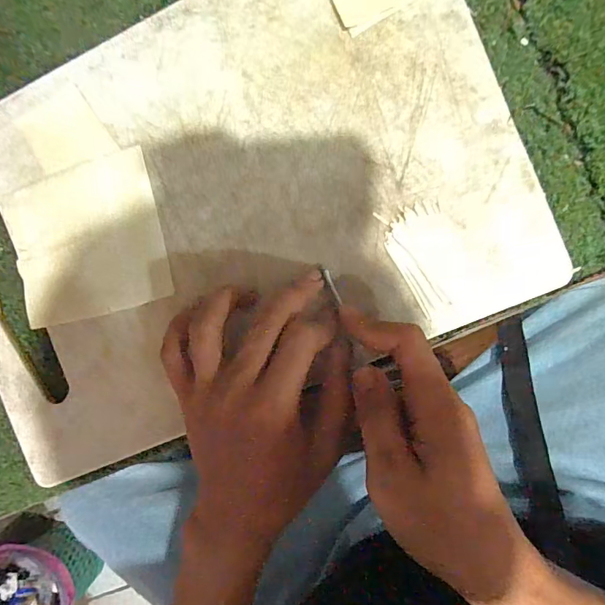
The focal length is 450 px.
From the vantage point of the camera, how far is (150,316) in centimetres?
28.1

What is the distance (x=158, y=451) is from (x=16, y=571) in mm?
1208

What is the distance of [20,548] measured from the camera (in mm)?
1123

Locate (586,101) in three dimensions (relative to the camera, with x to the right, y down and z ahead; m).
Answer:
(0.153, -0.104, 0.269)

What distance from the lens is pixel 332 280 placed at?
268 millimetres

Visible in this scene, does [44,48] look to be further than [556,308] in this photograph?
No

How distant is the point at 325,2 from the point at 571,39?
0.135m

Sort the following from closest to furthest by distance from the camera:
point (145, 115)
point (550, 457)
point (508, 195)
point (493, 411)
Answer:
point (508, 195), point (145, 115), point (550, 457), point (493, 411)

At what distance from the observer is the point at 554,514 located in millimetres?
360

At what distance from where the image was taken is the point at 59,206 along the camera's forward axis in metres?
0.292

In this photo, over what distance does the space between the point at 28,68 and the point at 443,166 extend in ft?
0.879

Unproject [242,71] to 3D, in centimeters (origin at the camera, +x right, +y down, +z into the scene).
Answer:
(-3.5, -12.9, 28.8)

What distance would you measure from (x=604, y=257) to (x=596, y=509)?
0.239 meters

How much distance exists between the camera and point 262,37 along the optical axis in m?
0.288

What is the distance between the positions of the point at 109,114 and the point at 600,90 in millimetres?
276

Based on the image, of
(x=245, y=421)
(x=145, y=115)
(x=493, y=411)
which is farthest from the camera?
(x=493, y=411)

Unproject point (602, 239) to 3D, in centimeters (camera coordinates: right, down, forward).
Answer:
(16.4, -3.1, 26.1)

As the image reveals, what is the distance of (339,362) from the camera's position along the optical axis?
25.1 centimetres

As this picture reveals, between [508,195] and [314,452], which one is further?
[508,195]

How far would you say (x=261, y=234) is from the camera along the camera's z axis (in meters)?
0.276

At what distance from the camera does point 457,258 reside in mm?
260

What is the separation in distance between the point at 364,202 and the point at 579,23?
147 millimetres

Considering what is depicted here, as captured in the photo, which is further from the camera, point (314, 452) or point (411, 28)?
point (411, 28)
